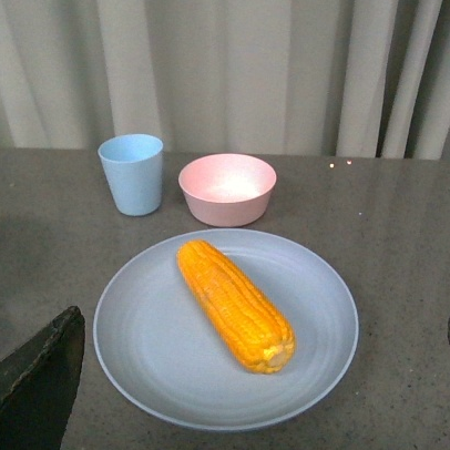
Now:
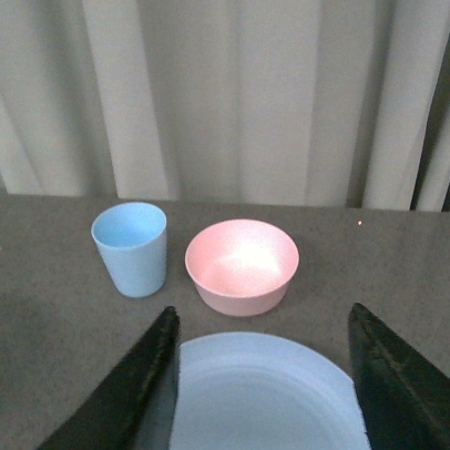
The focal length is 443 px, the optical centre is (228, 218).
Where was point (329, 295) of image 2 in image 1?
[303, 214]
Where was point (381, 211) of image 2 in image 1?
[351, 158]
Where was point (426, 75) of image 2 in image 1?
[382, 28]
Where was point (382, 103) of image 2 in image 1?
[348, 56]
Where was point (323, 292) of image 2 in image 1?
[297, 211]
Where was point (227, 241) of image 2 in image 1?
[215, 169]
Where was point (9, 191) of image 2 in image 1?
[18, 145]
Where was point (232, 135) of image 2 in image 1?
[219, 89]
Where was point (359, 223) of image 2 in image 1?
[331, 166]
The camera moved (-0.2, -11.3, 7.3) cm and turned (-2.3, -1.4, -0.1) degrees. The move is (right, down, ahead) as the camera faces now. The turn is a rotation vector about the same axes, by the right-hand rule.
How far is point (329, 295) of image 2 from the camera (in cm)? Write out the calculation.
Same point in image 1: (303, 214)
Lens distortion: small
With the camera's turn undone = (303, 214) rotated by (2.3, 1.4, 0.1) degrees = (314, 196)
Shift in y = 196 − 295 = -99 px
Pixels from centre = 196 − 218 = -22 px
Depth = (focal length × move down − pixels from centre × move ahead) ÷ shift = (443 × (-11.3) − (-22) × 7.3) ÷ (-99) = (-5005.9 − (-160.6)) ÷ (-99) = -4845.3 ÷ (-99) = 48.9 cm
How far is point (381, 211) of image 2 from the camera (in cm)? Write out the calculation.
Same point in image 1: (351, 158)
Lens distortion: small
With the camera's turn undone = (351, 158) rotated by (2.3, 1.4, 0.1) degrees = (364, 140)
Shift in y = 140 − 211 = -71 px
Pixels from centre = 140 − 218 = -78 px
Depth = (focal length × move down − pixels from centre × move ahead) ÷ shift = (443 × (-11.3) − (-78) × 7.3) ÷ (-71) = (-5005.9 − (-569.4)) ÷ (-71) = -4436.5 ÷ (-71) = 62.5 cm
